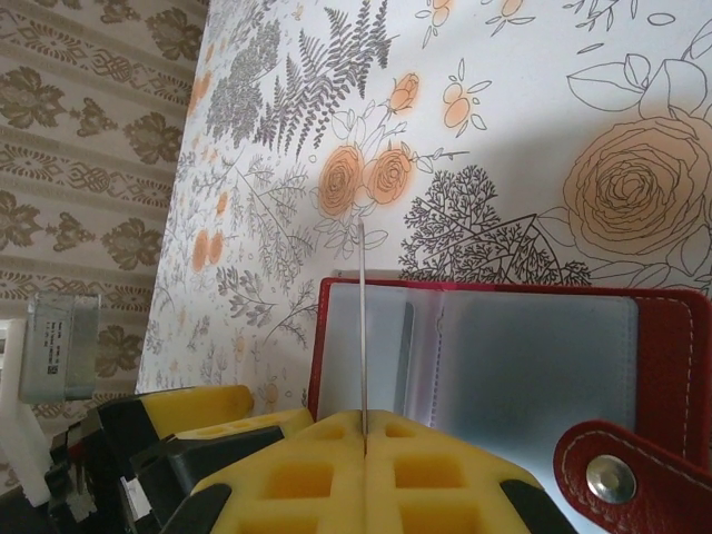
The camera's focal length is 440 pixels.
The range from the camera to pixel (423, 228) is 18.0 centimetres.
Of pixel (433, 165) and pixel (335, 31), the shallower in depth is pixel (433, 165).
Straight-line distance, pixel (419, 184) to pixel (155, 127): 50.6 centimetres.
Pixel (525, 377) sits 12.7 centimetres from the camera.
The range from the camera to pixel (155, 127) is 56.9 centimetres.
